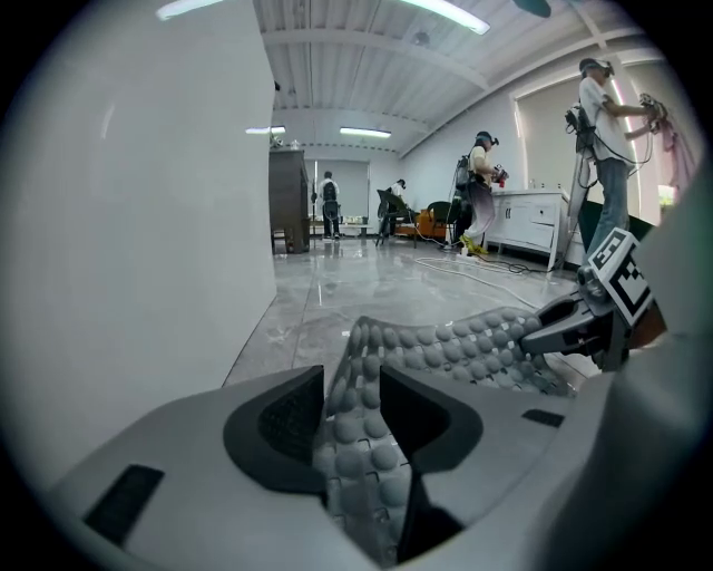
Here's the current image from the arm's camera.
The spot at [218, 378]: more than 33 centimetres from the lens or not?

no

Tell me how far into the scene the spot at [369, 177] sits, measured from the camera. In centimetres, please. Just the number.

493.0

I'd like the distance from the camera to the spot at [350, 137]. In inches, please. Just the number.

152.5

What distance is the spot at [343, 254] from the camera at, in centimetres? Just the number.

116.6

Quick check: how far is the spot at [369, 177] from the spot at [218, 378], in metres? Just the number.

6.046

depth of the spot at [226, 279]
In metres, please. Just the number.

0.195

